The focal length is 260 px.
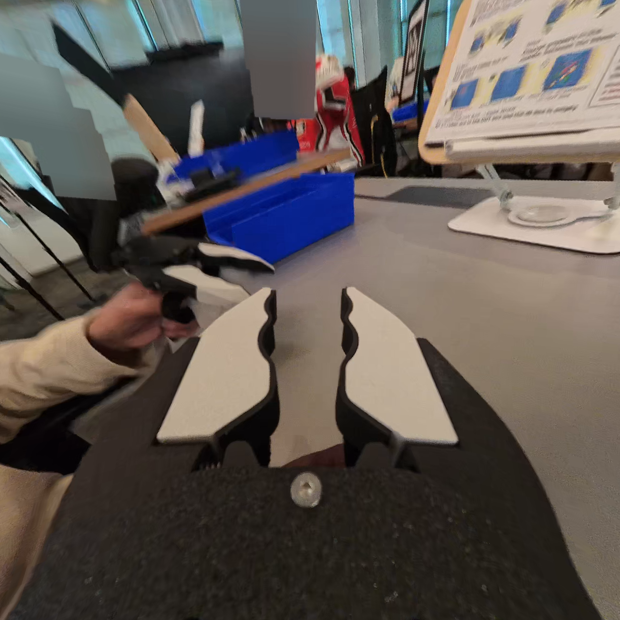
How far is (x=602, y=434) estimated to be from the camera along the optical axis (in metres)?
0.176

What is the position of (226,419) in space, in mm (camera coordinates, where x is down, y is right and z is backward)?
(28, -21, -65)

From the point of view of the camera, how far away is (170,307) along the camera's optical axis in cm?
26.0

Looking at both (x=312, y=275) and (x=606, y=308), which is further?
(x=312, y=275)

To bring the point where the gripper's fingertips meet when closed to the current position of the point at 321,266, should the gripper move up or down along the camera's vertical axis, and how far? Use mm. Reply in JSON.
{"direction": "up", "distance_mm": 68}

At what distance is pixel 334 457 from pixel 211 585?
0.183 meters

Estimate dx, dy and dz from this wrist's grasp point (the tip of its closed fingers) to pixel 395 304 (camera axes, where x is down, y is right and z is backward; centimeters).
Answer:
(0.3, 11.0, -19.0)

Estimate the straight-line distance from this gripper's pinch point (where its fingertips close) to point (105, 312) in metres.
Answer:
0.267

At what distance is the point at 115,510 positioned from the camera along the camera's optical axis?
50mm

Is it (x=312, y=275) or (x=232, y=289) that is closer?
(x=232, y=289)

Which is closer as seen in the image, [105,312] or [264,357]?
[264,357]

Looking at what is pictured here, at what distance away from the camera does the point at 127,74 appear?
2.849 m

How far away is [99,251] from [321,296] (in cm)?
26.4

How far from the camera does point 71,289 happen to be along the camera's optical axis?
299.0 centimetres

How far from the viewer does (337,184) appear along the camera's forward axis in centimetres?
51.7

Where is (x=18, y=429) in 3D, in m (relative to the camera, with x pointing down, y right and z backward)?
(0.161, -0.393, -0.350)

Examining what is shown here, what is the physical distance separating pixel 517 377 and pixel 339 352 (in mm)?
159

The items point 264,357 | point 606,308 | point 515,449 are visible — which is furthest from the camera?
point 606,308

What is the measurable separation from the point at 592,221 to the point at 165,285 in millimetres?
562

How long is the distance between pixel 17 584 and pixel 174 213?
706mm

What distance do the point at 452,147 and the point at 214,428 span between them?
1.479ft

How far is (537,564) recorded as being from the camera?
44 mm

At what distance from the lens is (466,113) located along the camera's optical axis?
363 millimetres

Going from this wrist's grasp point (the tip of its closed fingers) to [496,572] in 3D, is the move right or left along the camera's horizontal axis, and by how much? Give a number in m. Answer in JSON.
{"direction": "right", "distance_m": 0.029}

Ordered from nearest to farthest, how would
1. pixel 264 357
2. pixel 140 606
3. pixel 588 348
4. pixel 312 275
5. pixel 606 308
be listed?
pixel 140 606 → pixel 264 357 → pixel 588 348 → pixel 606 308 → pixel 312 275

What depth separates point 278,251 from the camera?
0.515 meters

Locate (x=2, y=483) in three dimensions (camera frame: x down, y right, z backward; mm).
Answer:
(168, -298, -252)
